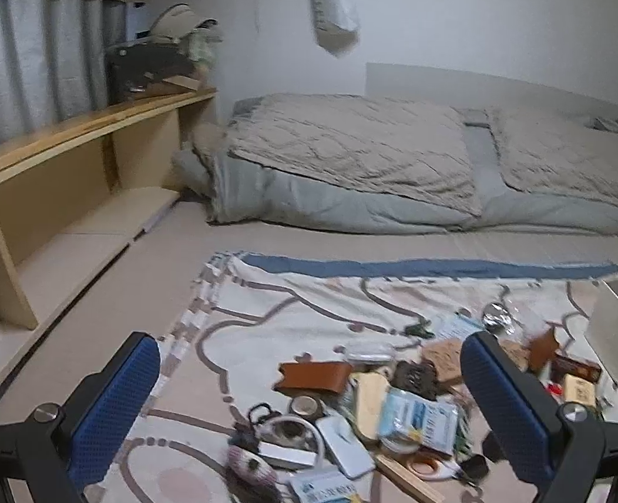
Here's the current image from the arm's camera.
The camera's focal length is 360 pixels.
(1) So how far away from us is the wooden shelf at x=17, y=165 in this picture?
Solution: 411 millimetres
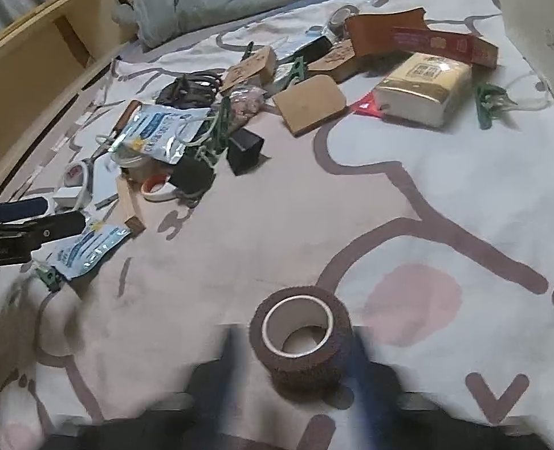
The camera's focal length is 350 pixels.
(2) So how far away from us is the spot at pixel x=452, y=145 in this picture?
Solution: 205 millimetres
